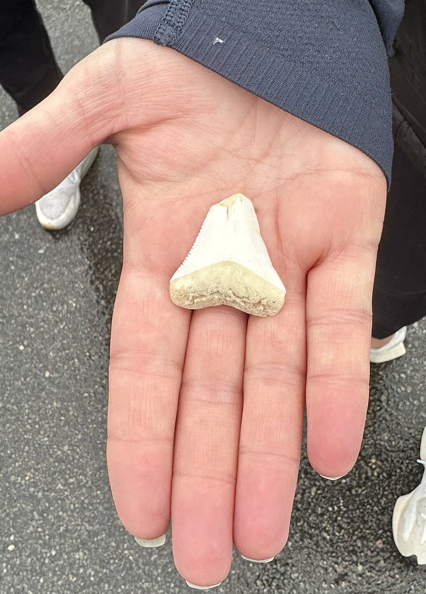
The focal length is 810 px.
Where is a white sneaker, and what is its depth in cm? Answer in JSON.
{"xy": [64, 197], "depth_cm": 167.3}
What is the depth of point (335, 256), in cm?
112.4
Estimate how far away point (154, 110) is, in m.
1.143
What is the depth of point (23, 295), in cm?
164.4
